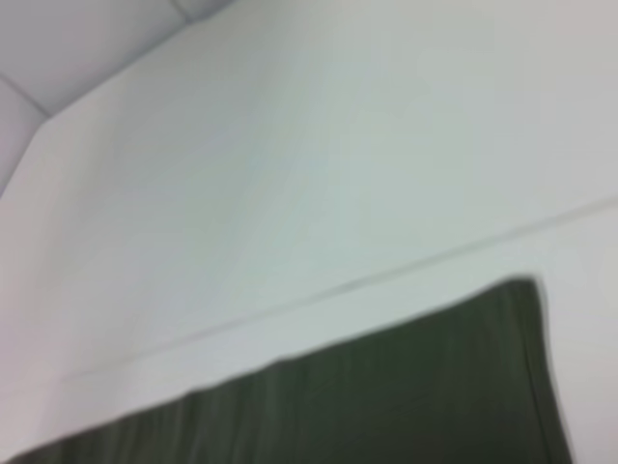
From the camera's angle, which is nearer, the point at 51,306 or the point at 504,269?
the point at 504,269

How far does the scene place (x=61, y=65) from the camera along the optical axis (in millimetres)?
988

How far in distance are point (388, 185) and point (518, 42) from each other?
0.145 m

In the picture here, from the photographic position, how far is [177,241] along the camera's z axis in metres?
0.566

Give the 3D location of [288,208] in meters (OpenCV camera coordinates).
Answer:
(-0.023, -0.022, 0.492)

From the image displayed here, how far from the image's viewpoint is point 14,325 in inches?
26.16

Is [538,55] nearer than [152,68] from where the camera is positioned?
Yes

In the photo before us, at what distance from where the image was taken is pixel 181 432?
41.3 centimetres

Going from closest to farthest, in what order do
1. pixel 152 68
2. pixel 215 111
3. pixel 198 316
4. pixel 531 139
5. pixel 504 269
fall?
1. pixel 504 269
2. pixel 531 139
3. pixel 198 316
4. pixel 215 111
5. pixel 152 68

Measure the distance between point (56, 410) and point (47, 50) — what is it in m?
0.675

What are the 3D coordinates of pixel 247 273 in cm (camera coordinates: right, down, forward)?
(-5.5, 3.2, 47.3)

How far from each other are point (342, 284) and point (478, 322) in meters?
0.107

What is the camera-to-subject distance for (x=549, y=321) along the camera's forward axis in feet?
0.997

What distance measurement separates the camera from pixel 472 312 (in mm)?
333

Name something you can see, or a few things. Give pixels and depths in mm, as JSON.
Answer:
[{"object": "shirt", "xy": [406, 388], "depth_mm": 329}]

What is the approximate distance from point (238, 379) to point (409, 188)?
181 mm

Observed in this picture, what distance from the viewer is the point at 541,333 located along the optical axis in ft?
0.993

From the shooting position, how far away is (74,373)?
0.535 metres
